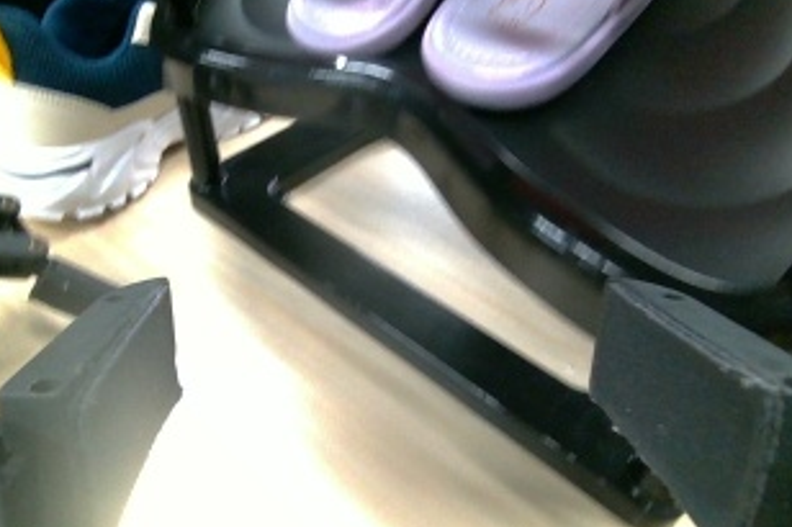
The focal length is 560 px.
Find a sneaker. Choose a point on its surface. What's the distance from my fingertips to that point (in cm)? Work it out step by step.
Where the fingertips would meet: pixel (377, 307), depth ≈ 11.2 cm
Sneaker: pixel (75, 104), depth ≈ 28.0 cm
Ahead = object depth - fingertip depth = 28.0 - 11.2 = 16.8 cm
Right of the fingertips ≈ -13.8 cm
Down from the fingertips ≈ -9.2 cm
Total distance = √(ahead² + right² + down²) = √(16.8² + (-13.8)² + (-9.2)²) = 23.6 cm
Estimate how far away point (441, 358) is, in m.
0.222
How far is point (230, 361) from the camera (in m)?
0.236
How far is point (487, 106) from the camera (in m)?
0.162
